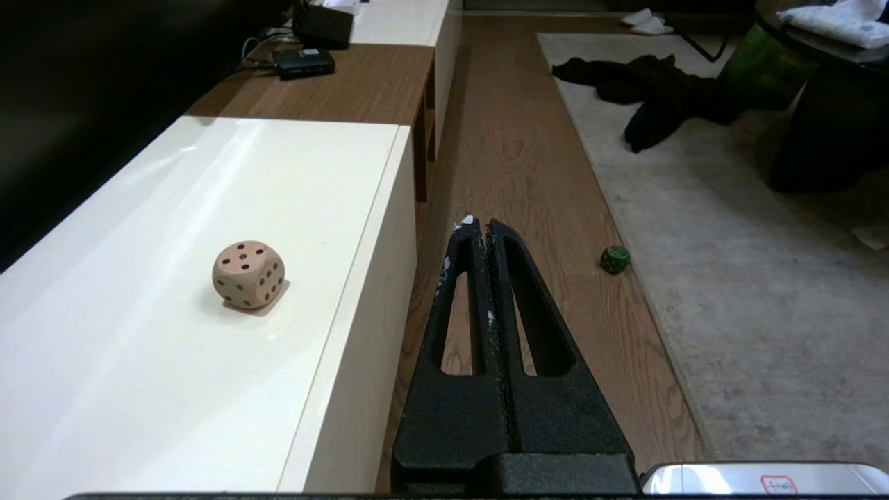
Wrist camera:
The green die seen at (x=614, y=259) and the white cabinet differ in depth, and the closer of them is the white cabinet.
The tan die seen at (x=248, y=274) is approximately 6.2 cm in width.
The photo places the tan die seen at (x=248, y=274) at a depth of 38.3 cm.
